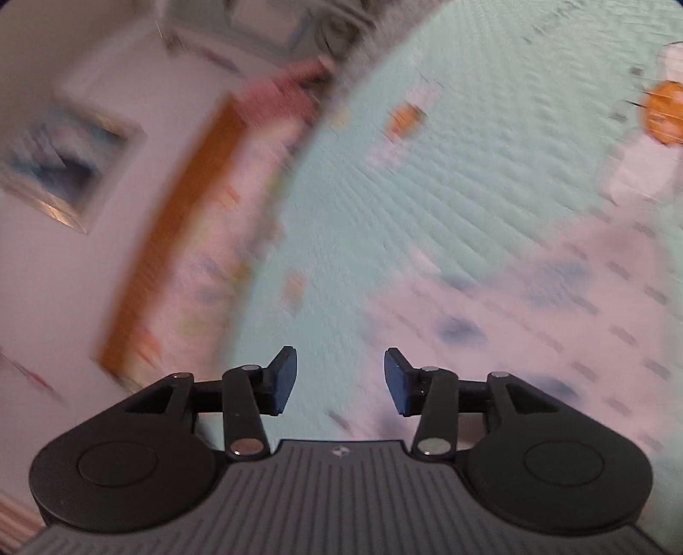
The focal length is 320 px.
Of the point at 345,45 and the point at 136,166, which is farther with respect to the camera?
the point at 345,45

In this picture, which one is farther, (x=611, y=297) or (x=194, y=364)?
(x=194, y=364)

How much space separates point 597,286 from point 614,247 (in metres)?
0.022

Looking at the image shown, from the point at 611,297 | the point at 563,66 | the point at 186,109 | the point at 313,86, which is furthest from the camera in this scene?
the point at 186,109

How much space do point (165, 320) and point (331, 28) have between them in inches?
89.19

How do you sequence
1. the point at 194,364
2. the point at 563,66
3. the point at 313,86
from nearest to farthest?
the point at 563,66
the point at 194,364
the point at 313,86

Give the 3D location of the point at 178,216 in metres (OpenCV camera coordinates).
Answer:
(-0.846, -0.321, 1.453)

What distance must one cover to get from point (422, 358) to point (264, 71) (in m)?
2.627

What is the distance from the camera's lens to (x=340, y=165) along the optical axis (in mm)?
602

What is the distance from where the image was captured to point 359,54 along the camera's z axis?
1.089m

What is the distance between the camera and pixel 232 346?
32.65 inches

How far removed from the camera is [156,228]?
4.556ft

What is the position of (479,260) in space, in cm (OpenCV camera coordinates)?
(9.1, -1.3, 20.1)

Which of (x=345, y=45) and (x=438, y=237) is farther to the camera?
(x=345, y=45)

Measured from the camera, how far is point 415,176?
32.3 cm

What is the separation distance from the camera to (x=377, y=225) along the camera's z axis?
36.1 cm

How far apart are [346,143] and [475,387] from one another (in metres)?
0.638

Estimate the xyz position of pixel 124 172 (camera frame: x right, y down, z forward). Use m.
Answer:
(-1.266, -0.617, 1.450)

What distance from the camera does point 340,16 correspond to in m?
1.731

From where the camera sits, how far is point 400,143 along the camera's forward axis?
0.396 meters

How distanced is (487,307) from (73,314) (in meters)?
1.799

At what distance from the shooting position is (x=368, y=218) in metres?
0.388

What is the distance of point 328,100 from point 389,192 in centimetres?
104.7
